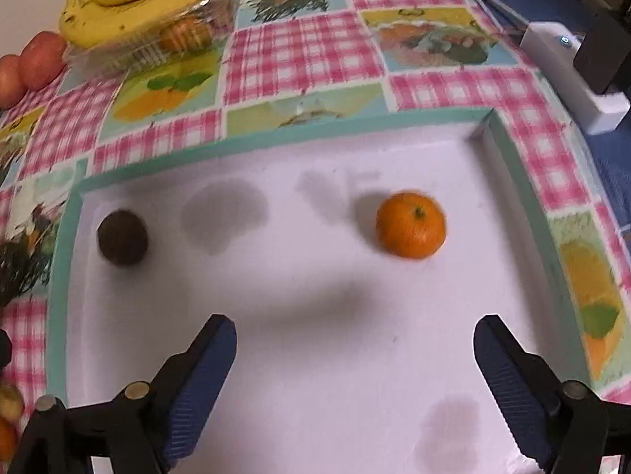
Were the photo reflected across its horizontal midline, where would the dark fruit at [121, 234] end up, left or right?
Options: right | left
=> left
Would a leftward swipe starting at the orange at [409, 218], as seen by the camera, head toward the dark fruit at [121, 234]?
Options: no | yes
=> yes
